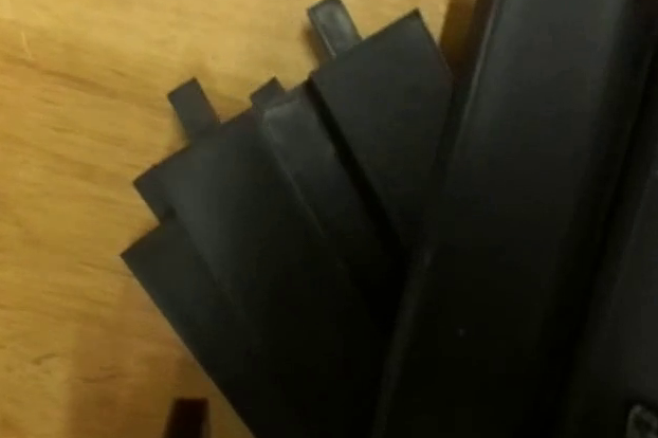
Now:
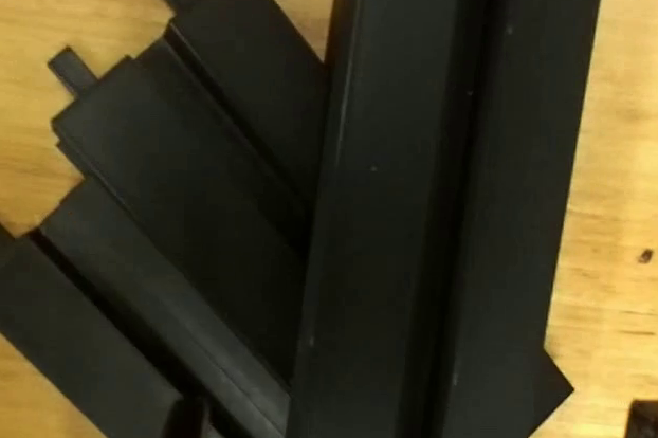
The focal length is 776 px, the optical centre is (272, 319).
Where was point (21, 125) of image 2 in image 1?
[210, 68]
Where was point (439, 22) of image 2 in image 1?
moved
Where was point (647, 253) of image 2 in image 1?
out of view
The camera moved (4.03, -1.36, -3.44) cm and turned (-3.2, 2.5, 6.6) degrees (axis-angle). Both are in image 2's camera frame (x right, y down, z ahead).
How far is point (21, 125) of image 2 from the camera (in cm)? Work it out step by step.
Same point in image 1: (210, 68)
Lens distortion: small
Corrected for the turn = (210, 68) rotated by (3.2, -2.5, -6.6) degrees = (143, 29)
Shift in x = 143 − 21 = 122 px
Pixels from centre = 143 − 272 = -129 px
Depth = (focal length × move right − pixels from centre × move ahead) ÷ shift = (776 × 4.03 − (-129) × (-3.44)) ÷ 122 = (3127.28 − 443.76) ÷ 122 = 2683.52 ÷ 122 = 22.0 cm
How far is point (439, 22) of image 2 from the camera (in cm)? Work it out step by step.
Same point in image 1: it moved, so can't triangulate
Depth by eye ≈ 17.7 cm
